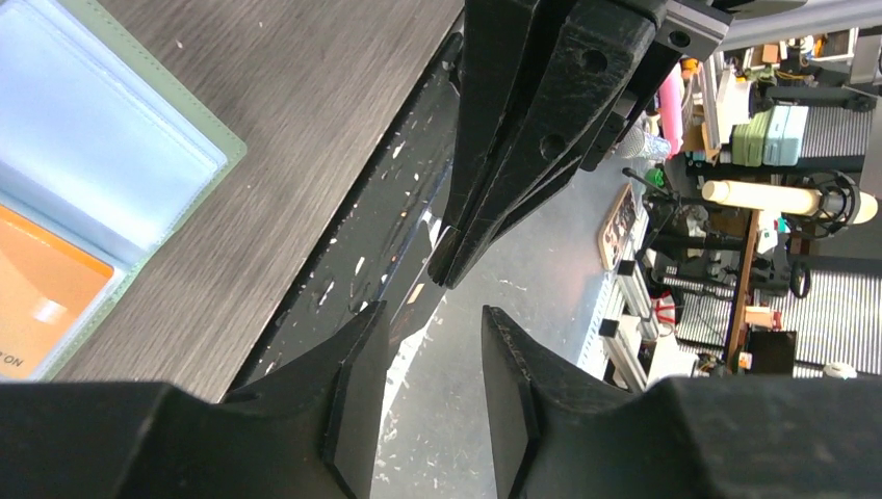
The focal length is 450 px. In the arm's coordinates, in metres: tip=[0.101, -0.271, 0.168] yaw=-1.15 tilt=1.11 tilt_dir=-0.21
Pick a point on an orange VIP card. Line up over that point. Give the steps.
Orange VIP card: pixel (53, 276)
Spot straight below the gripper: (220, 271)
Error right in the image ≈ -0.074 m
Error up in the image ≈ 0.004 m
Image right, in the arm's axes = (cos(yaw), sin(yaw)) = (cos(-1.15), sin(-1.15)) = (0.408, -0.913)
Image up, in the arm's axes = (-sin(yaw), cos(yaw)) = (0.913, 0.408)
Move = error right × image right + error up × image up = -0.074 × (0.408, -0.913) + 0.004 × (0.913, 0.408) = (-0.027, 0.069) m
Goal = tip + move = (0.101, -0.271) + (-0.027, 0.069) = (0.074, -0.202) m
Length of the move = √((-0.027)² + 0.069²) = 0.074 m
Lined up before the move (within 0.02 m)? 0.074 ≥ 0.02, so no
